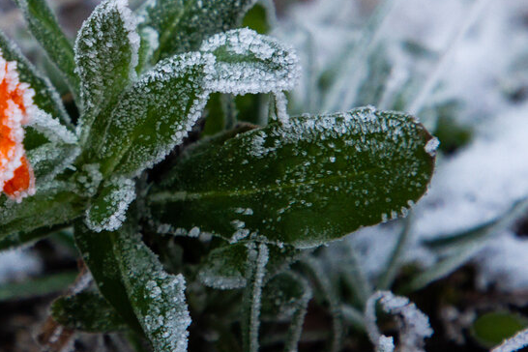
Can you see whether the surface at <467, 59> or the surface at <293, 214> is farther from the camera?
the surface at <467, 59>

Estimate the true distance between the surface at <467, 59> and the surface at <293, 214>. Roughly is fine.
around 0.16 metres

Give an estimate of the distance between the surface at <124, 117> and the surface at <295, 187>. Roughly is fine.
around 0.04 metres

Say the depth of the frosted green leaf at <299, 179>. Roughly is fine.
around 0.20 metres

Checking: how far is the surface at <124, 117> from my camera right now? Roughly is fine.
around 0.21 metres

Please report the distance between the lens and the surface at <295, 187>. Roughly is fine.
around 0.20 metres

